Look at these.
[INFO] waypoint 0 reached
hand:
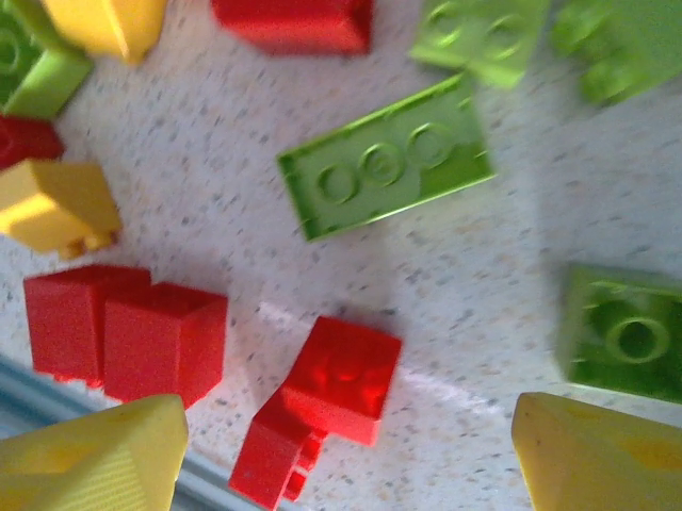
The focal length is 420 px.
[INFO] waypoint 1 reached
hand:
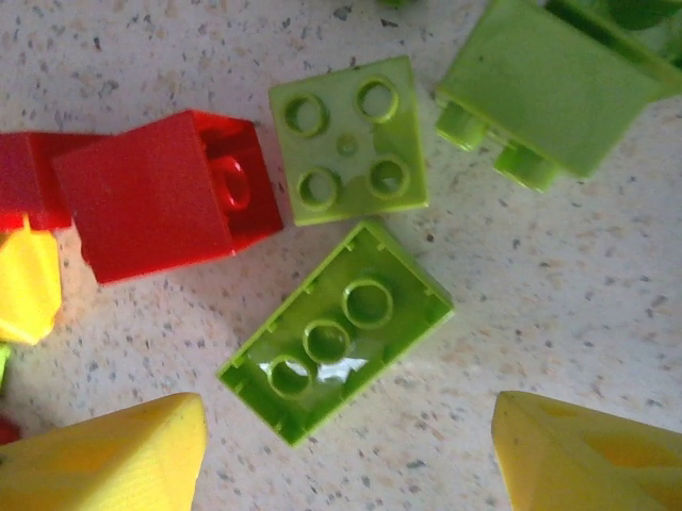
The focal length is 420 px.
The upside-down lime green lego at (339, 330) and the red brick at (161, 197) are 5.5 cm apart.
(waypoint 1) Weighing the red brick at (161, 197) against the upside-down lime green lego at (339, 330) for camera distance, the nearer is the red brick.
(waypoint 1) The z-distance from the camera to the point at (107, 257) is 9.7 cm.
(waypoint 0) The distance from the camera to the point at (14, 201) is 14.9 cm.
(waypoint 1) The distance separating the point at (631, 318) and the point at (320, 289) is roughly 8.1 cm.
